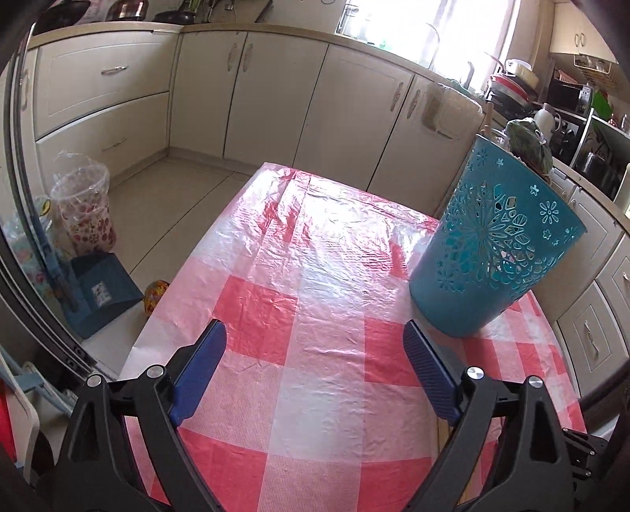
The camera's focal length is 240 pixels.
the depth at pixel column 394, row 96?
Approx. 80.2 centimeters.
How much more distant than pixel column 272, row 444 is pixel column 376, row 103?
Approx. 73.9 centimeters.
quick q: pixel column 241, row 360 under 7 centimeters from the cam? Answer yes or no.
No.
Find the distance between pixel column 404, row 427 and the camera.
Approx. 12.3 centimeters.
depth of pixel column 198, row 175
Approx. 107.2 centimeters.
